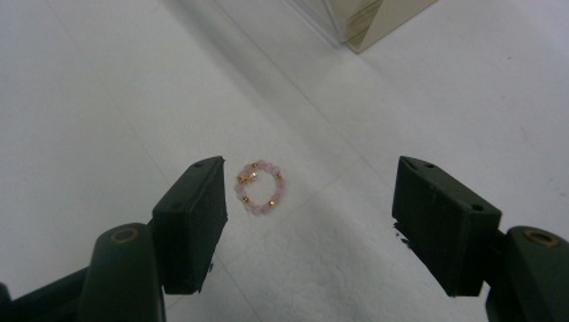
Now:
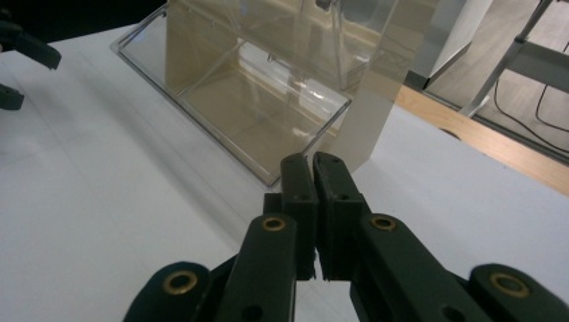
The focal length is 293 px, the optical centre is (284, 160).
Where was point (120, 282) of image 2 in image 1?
[87, 128]
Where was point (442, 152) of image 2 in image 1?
out of view
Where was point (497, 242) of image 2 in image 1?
out of view
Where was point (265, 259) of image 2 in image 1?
on the gripper
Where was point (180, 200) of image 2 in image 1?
[173, 22]
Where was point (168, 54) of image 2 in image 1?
out of view
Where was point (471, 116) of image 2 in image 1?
out of view
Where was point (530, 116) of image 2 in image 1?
out of view
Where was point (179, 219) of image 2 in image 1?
[170, 48]
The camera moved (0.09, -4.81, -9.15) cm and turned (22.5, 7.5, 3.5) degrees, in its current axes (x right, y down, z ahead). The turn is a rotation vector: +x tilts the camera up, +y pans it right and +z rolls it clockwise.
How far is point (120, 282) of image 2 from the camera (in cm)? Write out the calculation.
In image 1: (87, 128)
Lens distortion: small
With the camera's turn undone = (87, 128) rotated by (-22.5, -7.5, -3.5) degrees = (16, 264)
Shift in x = 16 - 120 = -104 px
Pixels from centre = 16 - 284 = -268 px
Depth = (focal length · move right - pixels from centre · move ahead) / shift = (293 · 0.09 - (-268) · (-9.15)) / (-104) = (26.37 - 2452.2) / (-104) = -2425.83 / (-104) = 23.3 cm
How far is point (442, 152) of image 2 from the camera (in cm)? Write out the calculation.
In image 1: out of view, so can't triangulate
Depth ≈ 37.9 cm
